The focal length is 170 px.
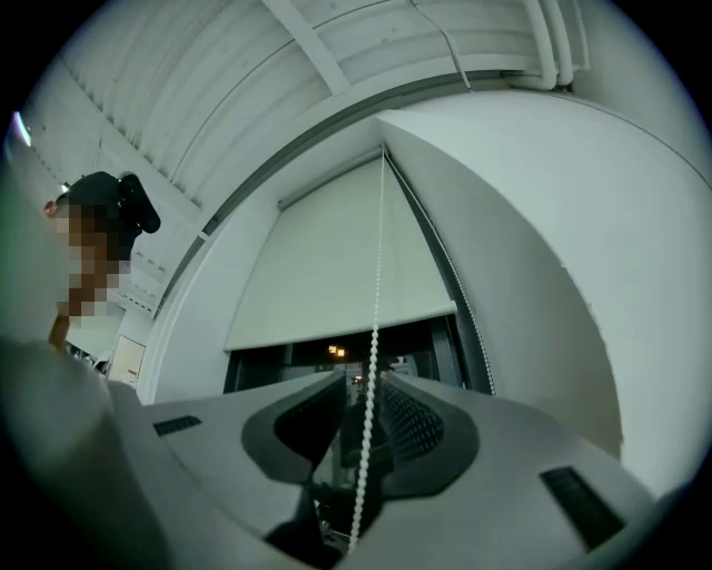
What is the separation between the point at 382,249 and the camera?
437 mm

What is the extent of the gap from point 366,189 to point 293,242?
391 mm

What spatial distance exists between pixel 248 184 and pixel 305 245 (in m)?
0.96

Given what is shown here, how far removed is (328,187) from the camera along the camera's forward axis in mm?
853

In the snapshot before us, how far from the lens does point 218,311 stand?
0.58 metres

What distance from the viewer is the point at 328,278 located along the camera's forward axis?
489mm

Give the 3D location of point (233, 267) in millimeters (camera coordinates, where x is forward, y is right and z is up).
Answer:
(689, -589, 78)

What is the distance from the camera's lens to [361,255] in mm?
471

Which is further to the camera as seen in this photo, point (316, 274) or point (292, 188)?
point (292, 188)

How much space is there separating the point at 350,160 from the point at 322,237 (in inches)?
21.61

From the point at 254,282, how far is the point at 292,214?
45.9cm

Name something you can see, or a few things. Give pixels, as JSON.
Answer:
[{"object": "bead chain", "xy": [374, 343]}]

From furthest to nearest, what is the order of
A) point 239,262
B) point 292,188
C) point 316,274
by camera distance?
point 292,188 → point 239,262 → point 316,274

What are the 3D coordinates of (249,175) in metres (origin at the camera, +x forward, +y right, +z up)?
(0.992, -0.798, 0.808)

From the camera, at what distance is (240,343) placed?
1.781 feet

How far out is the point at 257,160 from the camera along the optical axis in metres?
0.92

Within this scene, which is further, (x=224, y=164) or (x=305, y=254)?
(x=224, y=164)

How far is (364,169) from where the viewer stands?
2.524 ft
